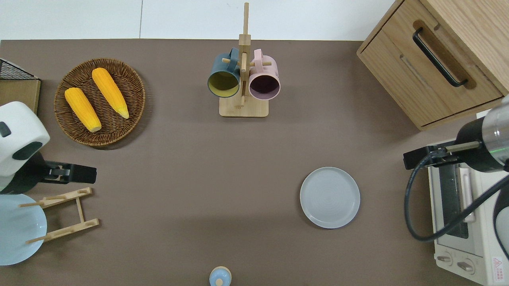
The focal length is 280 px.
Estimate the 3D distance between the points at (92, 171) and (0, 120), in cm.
15.8
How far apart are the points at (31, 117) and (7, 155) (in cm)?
5.2
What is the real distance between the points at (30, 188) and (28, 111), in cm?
11.8
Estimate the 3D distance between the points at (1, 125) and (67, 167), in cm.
10.7
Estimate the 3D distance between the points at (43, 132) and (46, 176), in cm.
10.4
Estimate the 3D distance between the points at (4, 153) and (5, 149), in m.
0.005
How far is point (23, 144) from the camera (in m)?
0.326
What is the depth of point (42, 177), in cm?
40.1
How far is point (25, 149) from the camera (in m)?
0.332
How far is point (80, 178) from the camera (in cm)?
43.3
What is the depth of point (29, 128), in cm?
33.3
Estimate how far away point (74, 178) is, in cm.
42.1
